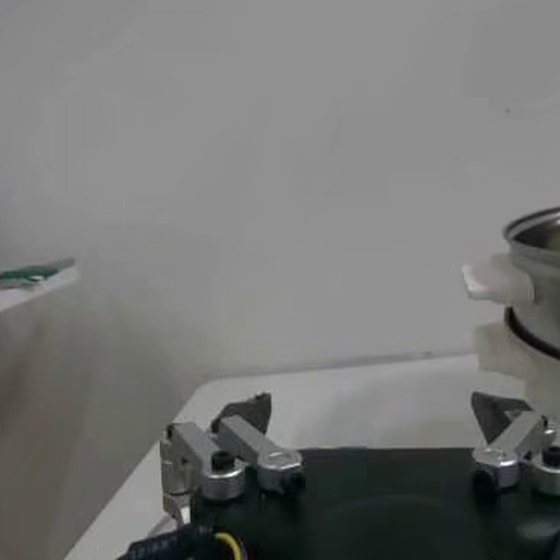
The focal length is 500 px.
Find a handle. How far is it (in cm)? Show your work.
Location: (496, 282)
Edge pixels: (466, 287), (527, 275)
Span in the image = √((527 − 466)² + (287 − 275)²) = 62 px
Real span ≈ 4.3 cm
Depth = focal length × real span ÷ span in the image = 500 × 4.3 ÷ 62 = 34.7 cm
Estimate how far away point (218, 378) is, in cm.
77.3
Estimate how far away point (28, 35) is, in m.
0.668
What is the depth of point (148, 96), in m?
0.674
